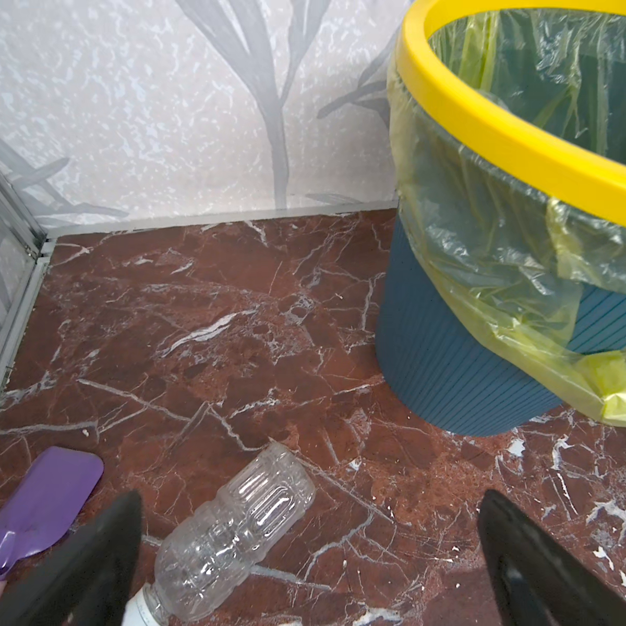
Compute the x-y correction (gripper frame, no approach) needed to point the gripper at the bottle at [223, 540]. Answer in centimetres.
6.5cm left, 17.5cm down.

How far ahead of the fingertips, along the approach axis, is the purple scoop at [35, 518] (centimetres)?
12.9cm.

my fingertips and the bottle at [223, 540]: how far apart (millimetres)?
212mm.

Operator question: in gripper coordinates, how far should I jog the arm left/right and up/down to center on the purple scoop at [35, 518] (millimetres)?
234mm left, 195mm down.

